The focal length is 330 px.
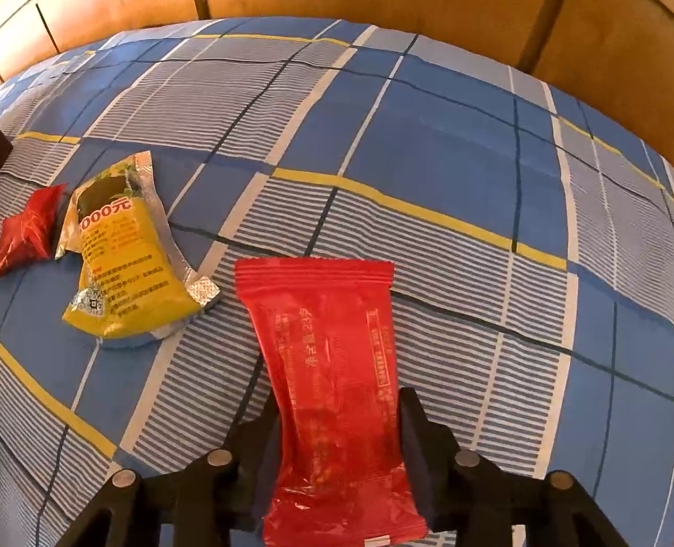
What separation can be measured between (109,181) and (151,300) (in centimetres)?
7.7

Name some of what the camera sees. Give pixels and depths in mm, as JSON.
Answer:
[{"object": "bright red packet", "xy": [333, 390], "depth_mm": 103}]

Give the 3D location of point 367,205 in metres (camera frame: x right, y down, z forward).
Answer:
(0.014, -0.032, 0.153)

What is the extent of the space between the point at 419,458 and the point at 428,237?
0.099m

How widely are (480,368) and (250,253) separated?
0.110 meters

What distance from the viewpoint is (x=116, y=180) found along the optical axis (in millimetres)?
135

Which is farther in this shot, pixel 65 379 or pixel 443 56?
pixel 443 56

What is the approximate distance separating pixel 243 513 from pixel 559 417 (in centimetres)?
13.4

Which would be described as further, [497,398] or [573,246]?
[573,246]

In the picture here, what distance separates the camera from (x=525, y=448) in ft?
0.347

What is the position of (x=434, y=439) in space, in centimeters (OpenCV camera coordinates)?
(2.7, 4.6, 8.0)

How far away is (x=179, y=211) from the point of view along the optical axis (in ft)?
0.499

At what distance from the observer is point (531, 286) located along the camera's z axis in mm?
138

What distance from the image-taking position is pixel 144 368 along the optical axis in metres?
0.117

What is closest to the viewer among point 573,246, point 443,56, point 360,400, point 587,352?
point 360,400

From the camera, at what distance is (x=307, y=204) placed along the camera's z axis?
0.502 feet

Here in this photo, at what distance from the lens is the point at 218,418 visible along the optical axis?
11.0cm

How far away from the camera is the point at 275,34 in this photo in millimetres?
237
